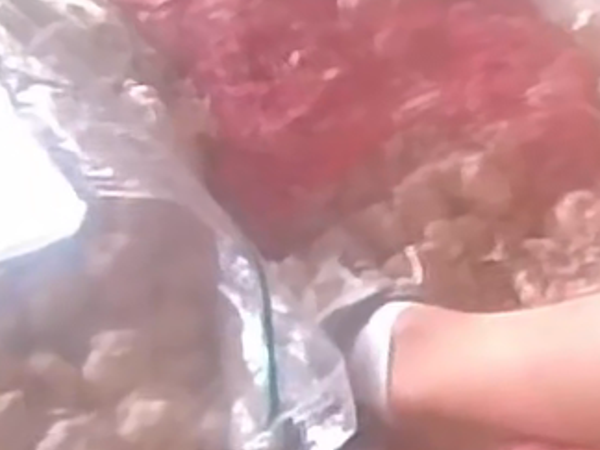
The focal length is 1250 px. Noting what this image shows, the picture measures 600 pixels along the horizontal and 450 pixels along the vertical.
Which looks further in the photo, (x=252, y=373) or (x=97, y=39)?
(x=97, y=39)

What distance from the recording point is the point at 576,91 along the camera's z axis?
1.097 meters

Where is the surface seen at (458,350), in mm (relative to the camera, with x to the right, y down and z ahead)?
(99, 79, 791)

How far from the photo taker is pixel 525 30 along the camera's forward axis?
111.9cm

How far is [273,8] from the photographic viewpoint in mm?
1098

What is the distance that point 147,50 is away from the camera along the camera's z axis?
1051mm

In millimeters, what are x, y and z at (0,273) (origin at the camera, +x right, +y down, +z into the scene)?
(-201, 32, 838)

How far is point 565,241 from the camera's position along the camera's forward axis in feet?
3.394

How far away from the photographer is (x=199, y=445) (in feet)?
2.875

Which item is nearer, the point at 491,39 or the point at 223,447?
the point at 223,447

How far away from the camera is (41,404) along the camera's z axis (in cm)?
84.3

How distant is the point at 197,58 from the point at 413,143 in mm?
196

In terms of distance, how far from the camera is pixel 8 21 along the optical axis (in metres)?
0.996

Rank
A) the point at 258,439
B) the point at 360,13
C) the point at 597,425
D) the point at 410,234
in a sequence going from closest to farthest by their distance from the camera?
the point at 597,425 < the point at 258,439 < the point at 410,234 < the point at 360,13

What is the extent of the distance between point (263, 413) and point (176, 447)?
0.066m

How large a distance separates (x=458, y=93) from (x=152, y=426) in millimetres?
401

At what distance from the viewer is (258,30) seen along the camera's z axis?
108.1 centimetres

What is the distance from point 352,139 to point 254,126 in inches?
3.49

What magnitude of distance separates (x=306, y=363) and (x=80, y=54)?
0.328 metres

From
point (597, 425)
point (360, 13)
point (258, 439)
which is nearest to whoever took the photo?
point (597, 425)

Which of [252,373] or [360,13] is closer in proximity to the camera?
[252,373]

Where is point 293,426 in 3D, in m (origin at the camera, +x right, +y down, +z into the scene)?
(-0.004, 0.130, 0.815)

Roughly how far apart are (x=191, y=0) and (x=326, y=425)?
0.443 meters
